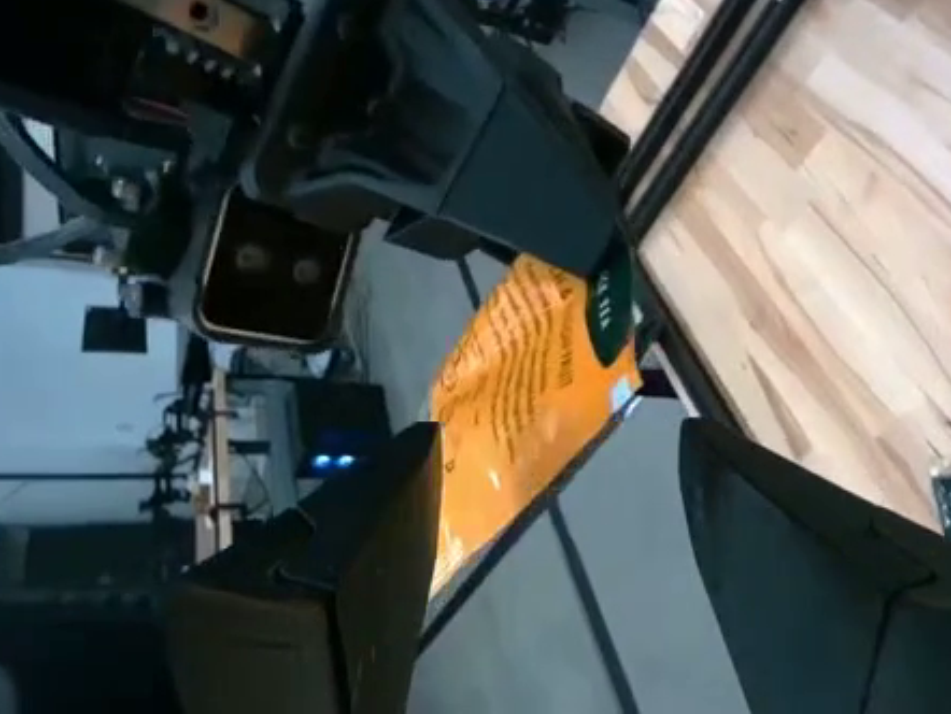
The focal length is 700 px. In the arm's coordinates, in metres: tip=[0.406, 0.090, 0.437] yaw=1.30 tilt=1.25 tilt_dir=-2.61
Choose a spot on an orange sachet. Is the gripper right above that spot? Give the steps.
Orange sachet: pixel (530, 405)
Spot straight below the gripper: (567, 455)
Offset right in the image ≈ -0.010 m
Offset up in the image ≈ 0.010 m
Image right, in the arm's axes = (cos(yaw), sin(yaw)) = (cos(1.30), sin(1.30)) = (0.267, 0.964)
Image up, in the arm's axes = (-sin(yaw), cos(yaw)) = (-0.964, 0.267)
Move = offset right · image right + offset up · image up = -0.010 · (0.267, 0.964) + 0.010 · (-0.964, 0.267) = (-0.012, -0.007) m
Goal = tip + move = (0.406, 0.090) + (-0.012, -0.007) = (0.394, 0.083) m
Length of the move = √((-0.012)² + (-0.007)²) = 0.014 m
Lined up (within 0.02 m)? 0.014 < 0.02, so yes
